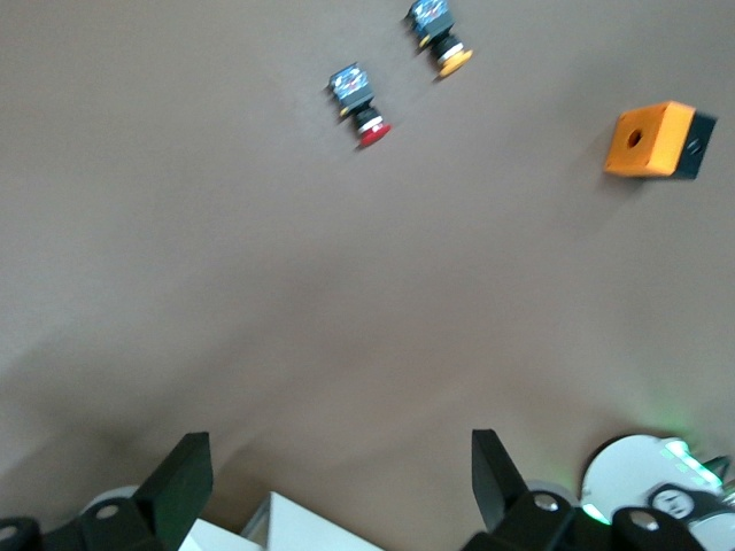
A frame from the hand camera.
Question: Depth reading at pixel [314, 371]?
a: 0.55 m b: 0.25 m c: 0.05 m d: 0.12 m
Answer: a: 0.55 m

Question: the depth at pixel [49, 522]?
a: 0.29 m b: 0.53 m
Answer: b: 0.53 m

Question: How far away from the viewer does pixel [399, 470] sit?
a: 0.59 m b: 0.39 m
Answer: a: 0.59 m

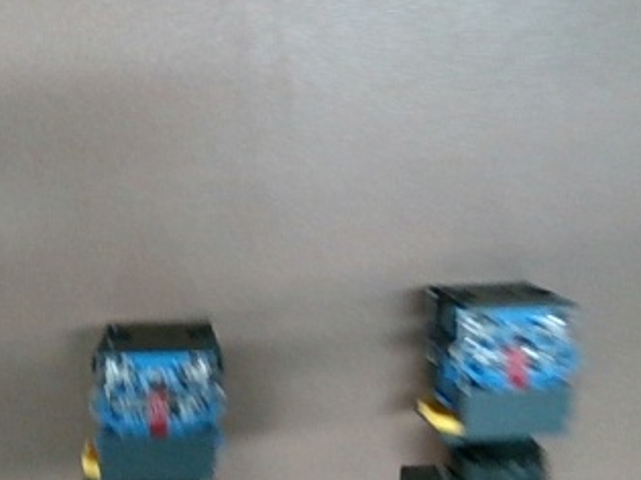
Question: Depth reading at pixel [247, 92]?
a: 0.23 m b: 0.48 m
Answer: a: 0.23 m

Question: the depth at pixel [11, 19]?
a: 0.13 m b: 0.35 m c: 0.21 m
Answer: c: 0.21 m

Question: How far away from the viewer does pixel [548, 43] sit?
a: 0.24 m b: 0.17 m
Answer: a: 0.24 m

